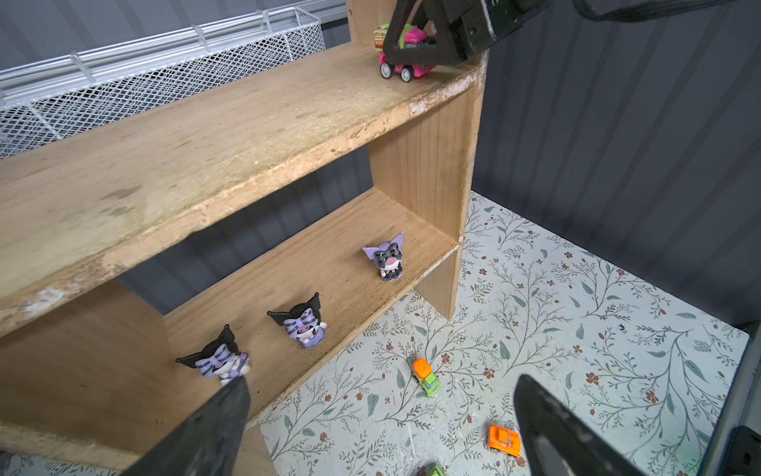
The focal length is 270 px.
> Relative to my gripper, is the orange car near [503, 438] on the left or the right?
right
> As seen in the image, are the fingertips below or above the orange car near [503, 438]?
above
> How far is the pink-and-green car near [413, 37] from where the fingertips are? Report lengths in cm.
24.0 centimetres
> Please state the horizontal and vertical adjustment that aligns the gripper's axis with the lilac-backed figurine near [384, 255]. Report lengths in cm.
right: 0.8 centimetres, down: 7.2 centimetres
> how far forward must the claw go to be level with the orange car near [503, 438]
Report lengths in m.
0.156 metres
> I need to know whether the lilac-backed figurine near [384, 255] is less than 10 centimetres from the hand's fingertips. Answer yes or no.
no
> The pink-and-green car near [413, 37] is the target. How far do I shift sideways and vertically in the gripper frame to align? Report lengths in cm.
right: 3.0 centimetres, up: 12.7 centimetres
